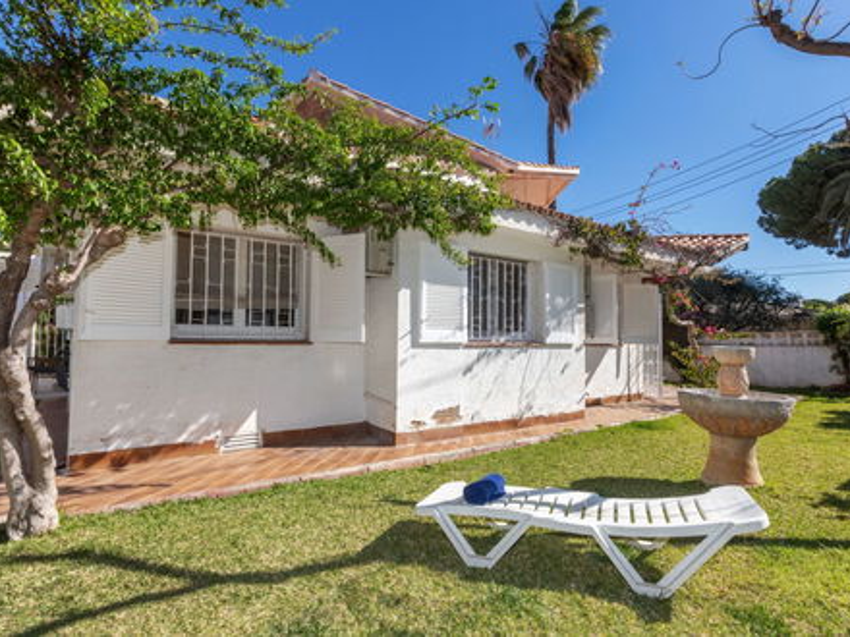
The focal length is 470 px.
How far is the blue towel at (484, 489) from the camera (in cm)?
335.4
